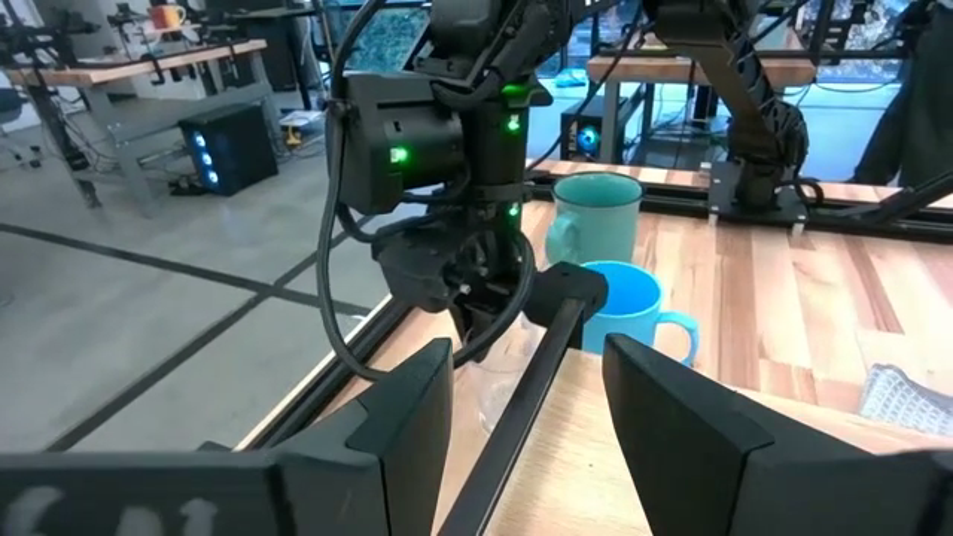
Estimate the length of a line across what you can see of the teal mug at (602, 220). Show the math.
Actual size ~ 9.5 cm
Opposite edges: (555, 214), (635, 225)
Size in pixels = sqrt((635 - 555)**2 + (225 - 214)**2) = 81 px
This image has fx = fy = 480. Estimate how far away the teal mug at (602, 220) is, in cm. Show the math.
Depth = focal length * actual size / size in pixels = 480 * 9.5 / 81 = 56.3 cm
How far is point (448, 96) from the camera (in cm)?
27.7
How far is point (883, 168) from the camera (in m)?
2.178
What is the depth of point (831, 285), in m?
0.547
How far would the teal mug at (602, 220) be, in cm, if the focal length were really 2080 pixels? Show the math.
Depth = focal length * actual size / size in pixels = 2080 * 9.5 / 81 = 244.0 cm
